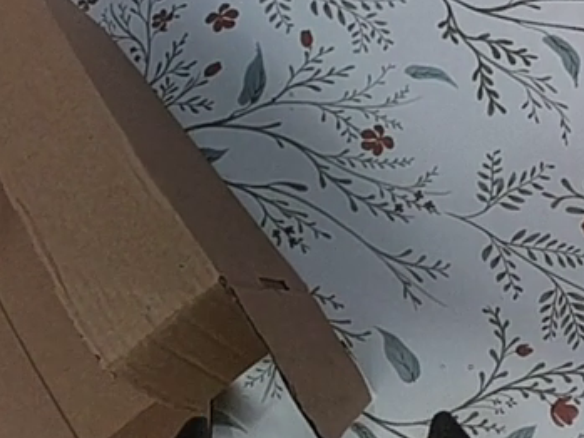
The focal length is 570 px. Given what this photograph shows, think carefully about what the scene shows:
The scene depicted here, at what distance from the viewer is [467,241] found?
232 mm

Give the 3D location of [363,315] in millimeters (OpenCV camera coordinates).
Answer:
(30, 41, 239)

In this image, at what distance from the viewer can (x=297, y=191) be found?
0.26 meters

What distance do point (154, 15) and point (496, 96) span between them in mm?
184

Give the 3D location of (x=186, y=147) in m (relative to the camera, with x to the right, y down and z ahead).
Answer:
(-0.046, -0.030, 0.244)

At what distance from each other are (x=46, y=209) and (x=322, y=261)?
11.9 centimetres

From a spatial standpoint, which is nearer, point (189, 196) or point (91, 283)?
point (91, 283)

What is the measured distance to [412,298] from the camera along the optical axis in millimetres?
234

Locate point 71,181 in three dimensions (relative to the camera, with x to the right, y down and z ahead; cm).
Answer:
(-7.1, -1.1, 17.5)

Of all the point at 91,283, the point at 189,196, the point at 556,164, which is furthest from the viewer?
the point at 556,164

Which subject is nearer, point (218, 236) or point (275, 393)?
point (218, 236)

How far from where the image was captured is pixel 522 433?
0.700 ft

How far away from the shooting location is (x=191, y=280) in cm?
16.0

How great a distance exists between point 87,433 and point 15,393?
46 mm

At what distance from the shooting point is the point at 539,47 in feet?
0.77

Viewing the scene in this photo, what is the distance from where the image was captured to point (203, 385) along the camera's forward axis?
7.15 inches

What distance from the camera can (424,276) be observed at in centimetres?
23.5

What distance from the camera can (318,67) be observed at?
10.29 inches

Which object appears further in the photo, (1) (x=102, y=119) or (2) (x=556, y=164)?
(2) (x=556, y=164)

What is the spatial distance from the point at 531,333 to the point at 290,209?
11.7 cm

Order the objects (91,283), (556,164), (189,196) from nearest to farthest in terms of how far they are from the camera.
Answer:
(91,283)
(189,196)
(556,164)

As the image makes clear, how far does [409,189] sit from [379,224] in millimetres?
20

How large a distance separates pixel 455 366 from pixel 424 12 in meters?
0.16
